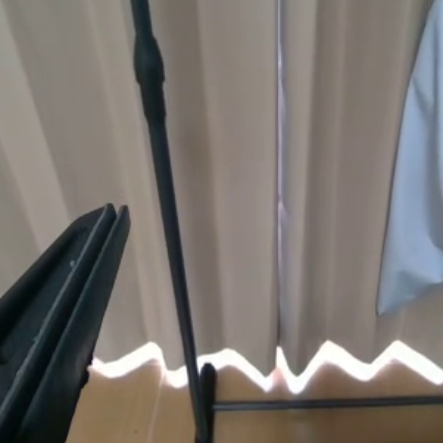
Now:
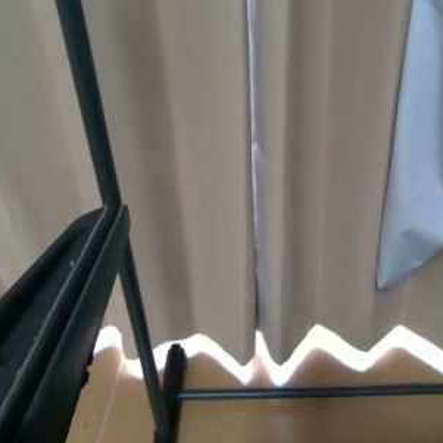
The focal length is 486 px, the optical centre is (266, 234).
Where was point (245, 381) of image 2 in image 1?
[266, 389]
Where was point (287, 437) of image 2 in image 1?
[304, 438]
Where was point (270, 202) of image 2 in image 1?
[290, 249]
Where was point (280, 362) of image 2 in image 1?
[297, 373]
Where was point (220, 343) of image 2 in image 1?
[245, 357]
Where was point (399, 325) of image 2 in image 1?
[396, 340]
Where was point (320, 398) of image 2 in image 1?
[331, 408]
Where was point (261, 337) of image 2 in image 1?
[281, 352]
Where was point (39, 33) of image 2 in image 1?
[113, 126]
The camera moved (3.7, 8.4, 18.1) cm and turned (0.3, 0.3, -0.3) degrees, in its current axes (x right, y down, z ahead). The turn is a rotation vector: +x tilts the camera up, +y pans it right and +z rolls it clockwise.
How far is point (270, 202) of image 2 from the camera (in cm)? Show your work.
In image 1: (290, 249)
Lens distortion: small
With the camera's turn undone = (290, 249) rotated by (-0.3, -0.3, 0.3) degrees = (287, 252)
Shift in y = 252 - 202 = 50 px
Pixels from centre = 252 - 234 = 18 px
Depth = (focal length * move down - pixels from centre * move ahead) / shift = (486 * 8.4 - 18 * 18.1) / 50 = (4082.4 - 325.8) / 50 = 3756.6 / 50 = 75.1 cm
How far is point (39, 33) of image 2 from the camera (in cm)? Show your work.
In image 1: (113, 126)
Lens distortion: small
With the camera's turn undone = (113, 126) rotated by (-0.3, -0.3, 0.3) degrees = (111, 128)
Shift in y = 128 - 33 = 95 px
Pixels from centre = 128 - 234 = -106 px
Depth = (focal length * move down - pixels from centre * move ahead) / shift = (486 * 8.4 - (-106) * 18.1) / 95 = (4082.4 - (-1918.6)) / 95 = 6001 / 95 = 63.2 cm
